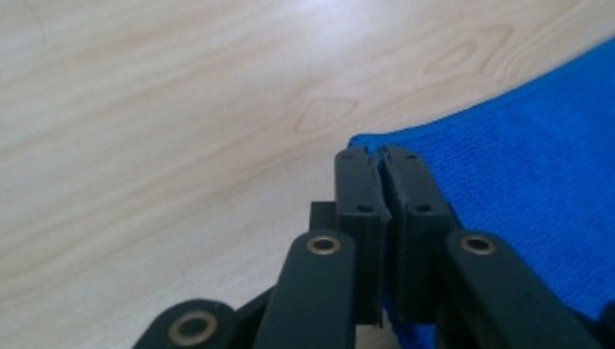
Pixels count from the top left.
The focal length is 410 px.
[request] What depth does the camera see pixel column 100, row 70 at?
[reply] ~185 mm
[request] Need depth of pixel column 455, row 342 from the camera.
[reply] ~70 mm
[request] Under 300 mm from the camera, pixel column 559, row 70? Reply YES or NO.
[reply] YES
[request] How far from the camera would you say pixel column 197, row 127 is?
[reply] ~171 mm
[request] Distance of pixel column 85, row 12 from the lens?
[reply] ~204 mm
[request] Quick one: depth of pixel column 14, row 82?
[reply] ~181 mm
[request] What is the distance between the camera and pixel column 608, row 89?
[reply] ~181 mm
